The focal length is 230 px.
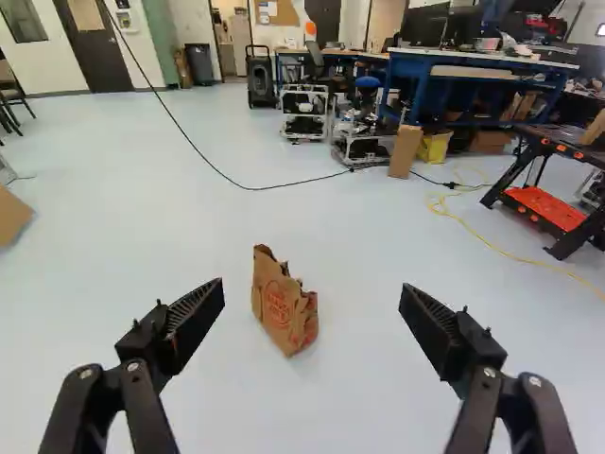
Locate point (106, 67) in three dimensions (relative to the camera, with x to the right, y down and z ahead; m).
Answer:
(-4.580, -3.784, 4.858)

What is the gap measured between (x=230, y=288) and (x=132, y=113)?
14.663 feet

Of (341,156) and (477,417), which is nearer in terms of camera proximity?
(477,417)

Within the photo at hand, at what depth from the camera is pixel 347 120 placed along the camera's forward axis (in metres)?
2.36

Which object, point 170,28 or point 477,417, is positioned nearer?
point 477,417

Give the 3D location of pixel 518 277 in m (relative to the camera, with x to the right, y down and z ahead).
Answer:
(1.184, 0.233, 1.271)

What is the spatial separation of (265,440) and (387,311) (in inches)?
27.74

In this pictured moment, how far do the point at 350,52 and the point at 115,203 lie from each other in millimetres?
3905

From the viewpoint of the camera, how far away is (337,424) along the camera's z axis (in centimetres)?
76.6

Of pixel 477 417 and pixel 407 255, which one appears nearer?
pixel 477 417

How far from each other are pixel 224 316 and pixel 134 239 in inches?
35.02

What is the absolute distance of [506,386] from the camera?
0.10 m

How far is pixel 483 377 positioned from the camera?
0.10m

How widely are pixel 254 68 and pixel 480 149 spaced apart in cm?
345.2

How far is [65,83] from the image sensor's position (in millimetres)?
4829

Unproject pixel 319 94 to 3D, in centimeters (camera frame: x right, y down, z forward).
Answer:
(8.9, -163.1, 257.1)

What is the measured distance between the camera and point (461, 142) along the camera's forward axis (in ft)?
8.57

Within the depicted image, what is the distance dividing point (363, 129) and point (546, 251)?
1726 millimetres

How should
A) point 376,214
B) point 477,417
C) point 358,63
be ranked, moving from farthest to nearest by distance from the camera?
point 358,63, point 376,214, point 477,417

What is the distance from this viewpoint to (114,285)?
1.17m

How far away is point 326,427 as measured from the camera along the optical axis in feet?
2.49

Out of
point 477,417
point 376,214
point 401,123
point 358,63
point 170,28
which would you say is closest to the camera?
point 477,417

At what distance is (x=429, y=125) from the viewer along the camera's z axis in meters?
2.23
